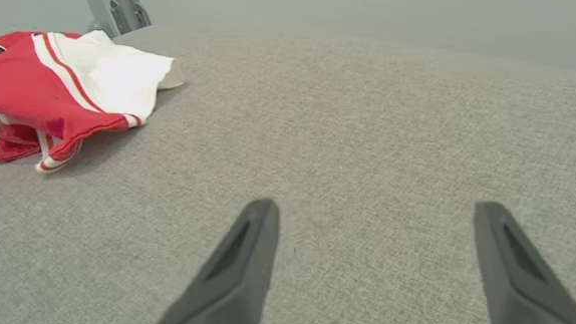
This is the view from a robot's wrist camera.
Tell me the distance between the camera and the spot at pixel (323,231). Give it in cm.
22.9
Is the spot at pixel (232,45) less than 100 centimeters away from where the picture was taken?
yes
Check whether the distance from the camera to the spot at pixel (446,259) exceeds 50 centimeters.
no
